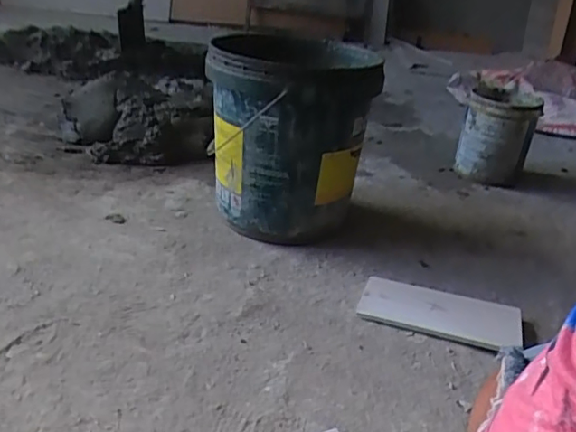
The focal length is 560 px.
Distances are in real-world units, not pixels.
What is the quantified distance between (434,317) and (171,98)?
32.80 inches

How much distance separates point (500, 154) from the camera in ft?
4.15

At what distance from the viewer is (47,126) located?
131.4 centimetres

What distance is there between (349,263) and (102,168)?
1.898ft

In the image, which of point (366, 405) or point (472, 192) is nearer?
point (366, 405)

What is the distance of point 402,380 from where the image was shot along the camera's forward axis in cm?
73.0

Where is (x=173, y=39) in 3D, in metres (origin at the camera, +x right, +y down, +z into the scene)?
(-0.447, -0.688, 2.162)

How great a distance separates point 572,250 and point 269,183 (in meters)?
0.61

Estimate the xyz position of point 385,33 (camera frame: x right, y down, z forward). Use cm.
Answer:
(48.3, -90.1, 274.4)

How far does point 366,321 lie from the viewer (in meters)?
0.83

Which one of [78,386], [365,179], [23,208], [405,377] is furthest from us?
[365,179]

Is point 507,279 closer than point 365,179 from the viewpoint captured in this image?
Yes

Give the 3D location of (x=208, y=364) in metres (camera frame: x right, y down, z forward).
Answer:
(-0.103, 0.193, 0.721)

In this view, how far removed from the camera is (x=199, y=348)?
2.445 feet

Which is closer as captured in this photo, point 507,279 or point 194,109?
point 507,279

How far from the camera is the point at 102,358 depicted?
27.86 inches

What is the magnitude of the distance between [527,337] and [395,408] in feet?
0.90

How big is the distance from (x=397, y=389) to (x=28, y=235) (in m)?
0.64

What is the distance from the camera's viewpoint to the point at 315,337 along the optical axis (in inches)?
30.97

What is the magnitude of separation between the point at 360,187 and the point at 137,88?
1.910 ft

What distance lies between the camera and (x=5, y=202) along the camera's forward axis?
1005mm

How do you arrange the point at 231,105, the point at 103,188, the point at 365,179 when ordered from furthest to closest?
the point at 365,179 → the point at 103,188 → the point at 231,105

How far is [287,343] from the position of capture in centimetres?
76.7
